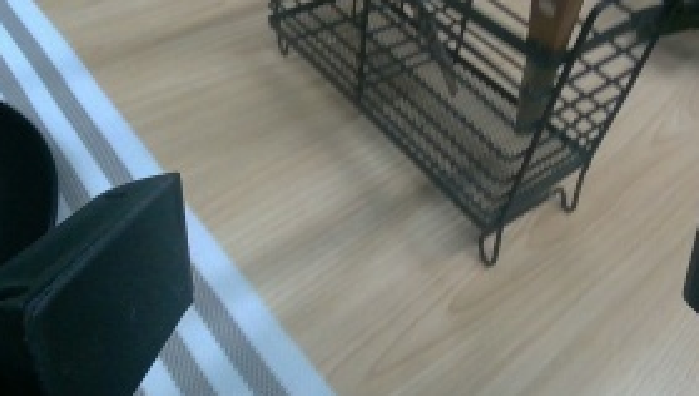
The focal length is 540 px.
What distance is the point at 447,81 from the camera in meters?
0.292

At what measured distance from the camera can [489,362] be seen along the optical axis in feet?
0.794

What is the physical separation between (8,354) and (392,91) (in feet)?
1.009

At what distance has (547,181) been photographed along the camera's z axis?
0.269 meters

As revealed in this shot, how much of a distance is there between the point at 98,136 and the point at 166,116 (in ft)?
0.125

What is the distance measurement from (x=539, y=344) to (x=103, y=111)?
273mm

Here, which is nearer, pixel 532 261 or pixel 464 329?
pixel 464 329

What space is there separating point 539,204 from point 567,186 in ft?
0.108

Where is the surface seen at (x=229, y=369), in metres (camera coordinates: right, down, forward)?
(-0.051, 0.073, 0.238)

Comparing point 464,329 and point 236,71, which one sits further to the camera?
point 236,71

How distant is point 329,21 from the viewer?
389 millimetres

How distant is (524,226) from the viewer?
0.288 m

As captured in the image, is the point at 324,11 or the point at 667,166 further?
the point at 324,11

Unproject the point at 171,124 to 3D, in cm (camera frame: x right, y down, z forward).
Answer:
(-10.4, -4.4, 32.4)

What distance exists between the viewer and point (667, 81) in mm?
367

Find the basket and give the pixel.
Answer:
(447, 41)

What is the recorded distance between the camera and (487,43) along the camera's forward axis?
0.371 m

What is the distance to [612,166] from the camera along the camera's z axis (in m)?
0.316
